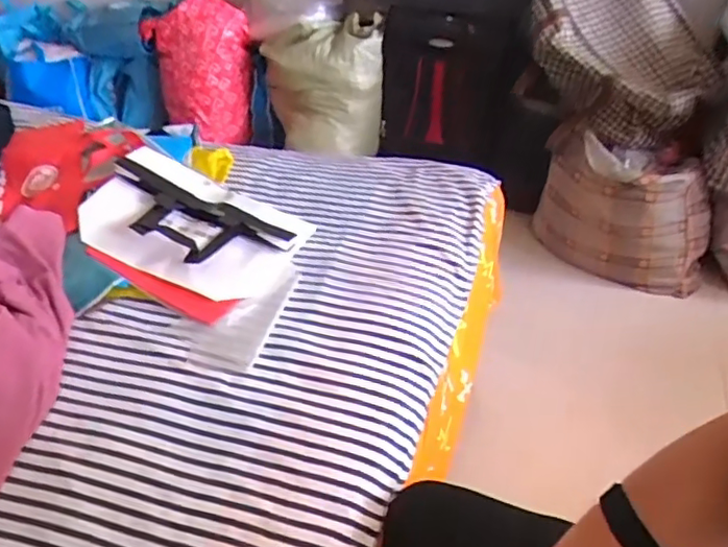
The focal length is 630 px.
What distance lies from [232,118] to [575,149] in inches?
41.89

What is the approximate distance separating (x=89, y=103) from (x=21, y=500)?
5.474 feet

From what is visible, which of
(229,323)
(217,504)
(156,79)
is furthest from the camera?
(156,79)

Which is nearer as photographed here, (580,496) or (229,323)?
(229,323)

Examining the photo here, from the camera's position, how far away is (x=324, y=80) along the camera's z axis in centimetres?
181.5

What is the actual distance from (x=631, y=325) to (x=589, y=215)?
0.30 meters

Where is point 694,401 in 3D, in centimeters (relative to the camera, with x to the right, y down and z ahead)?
(77.8, 30.1, 147.7)

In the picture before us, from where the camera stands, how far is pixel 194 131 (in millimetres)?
1206

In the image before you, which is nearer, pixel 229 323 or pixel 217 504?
pixel 217 504

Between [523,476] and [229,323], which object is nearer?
[229,323]

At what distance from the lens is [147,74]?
1981 mm

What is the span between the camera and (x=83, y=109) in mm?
2070

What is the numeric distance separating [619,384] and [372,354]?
90.0 cm

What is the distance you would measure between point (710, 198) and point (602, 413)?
1.892 ft

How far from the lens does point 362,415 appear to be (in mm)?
782

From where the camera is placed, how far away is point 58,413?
31.38 inches

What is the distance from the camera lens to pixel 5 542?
0.67 metres

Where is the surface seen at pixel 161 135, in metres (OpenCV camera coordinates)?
(-0.386, -0.263, 1.192)

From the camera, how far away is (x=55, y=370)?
0.83m

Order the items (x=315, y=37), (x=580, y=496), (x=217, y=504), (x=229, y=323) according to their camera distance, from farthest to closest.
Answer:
(x=315, y=37) → (x=580, y=496) → (x=229, y=323) → (x=217, y=504)

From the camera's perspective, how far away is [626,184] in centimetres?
146.6

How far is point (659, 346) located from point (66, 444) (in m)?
1.33

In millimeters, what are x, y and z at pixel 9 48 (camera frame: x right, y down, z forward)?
(-1163, -738, 2058)
